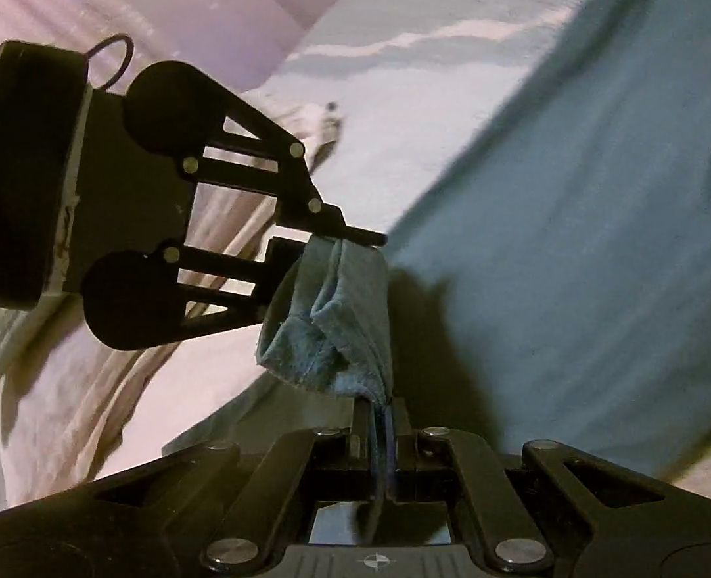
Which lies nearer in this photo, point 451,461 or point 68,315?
point 451,461

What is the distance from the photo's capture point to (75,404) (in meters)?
0.52

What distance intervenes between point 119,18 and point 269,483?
1.63 m

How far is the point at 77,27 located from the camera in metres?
1.19

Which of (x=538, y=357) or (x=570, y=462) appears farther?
(x=538, y=357)

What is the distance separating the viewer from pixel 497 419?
22.2cm

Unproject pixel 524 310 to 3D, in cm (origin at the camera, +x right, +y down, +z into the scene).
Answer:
(8.7, 1.1, 24.5)

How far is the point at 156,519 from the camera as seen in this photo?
62mm

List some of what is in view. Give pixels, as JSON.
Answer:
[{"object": "bunched cloth", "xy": [330, 323]}, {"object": "pants", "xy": [606, 165]}]

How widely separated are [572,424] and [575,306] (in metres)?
0.06

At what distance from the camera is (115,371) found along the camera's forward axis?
20.32 inches

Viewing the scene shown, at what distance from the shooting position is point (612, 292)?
21.2 centimetres

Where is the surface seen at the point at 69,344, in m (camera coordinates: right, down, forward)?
(-0.335, 0.065, 0.505)

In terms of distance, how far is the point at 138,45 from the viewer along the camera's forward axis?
50.99 inches

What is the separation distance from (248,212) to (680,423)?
438mm

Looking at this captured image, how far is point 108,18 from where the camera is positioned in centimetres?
122.4

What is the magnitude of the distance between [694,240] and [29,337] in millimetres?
642

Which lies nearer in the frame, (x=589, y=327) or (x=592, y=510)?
(x=592, y=510)
